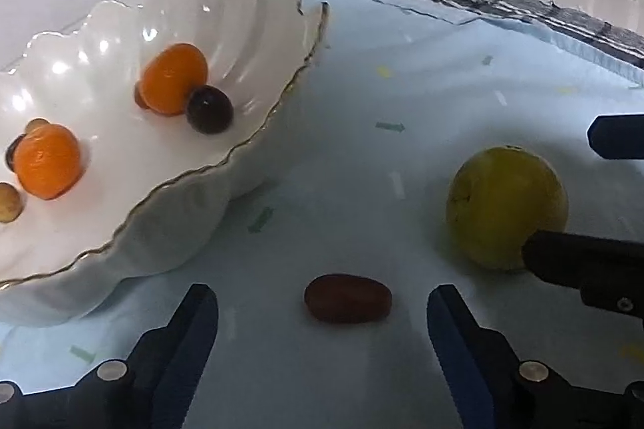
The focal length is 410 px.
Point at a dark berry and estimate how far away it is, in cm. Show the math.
Location: (209, 110)
Edges: (193, 127), (226, 94)
Span in the image = sqrt((226 - 193)^2 + (127 - 94)^2) = 47 px
Real span ≈ 2.6 cm
Distance = focal length * real span / span in the image = 410 * 2.6 / 47 = 22.7 cm
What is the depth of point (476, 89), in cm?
23.7
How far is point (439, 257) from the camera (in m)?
0.161
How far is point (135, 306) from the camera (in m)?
0.159
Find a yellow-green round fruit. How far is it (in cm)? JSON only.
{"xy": [507, 217], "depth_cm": 12.9}
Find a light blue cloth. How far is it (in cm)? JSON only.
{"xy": [327, 400], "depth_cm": 12.7}
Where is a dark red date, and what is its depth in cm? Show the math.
Location: (347, 300)
Edges: (303, 299), (392, 299)
Span in the image = 392 - 303 = 89 px
Real span ≈ 3.3 cm
Distance = focal length * real span / span in the image = 410 * 3.3 / 89 = 15.2 cm
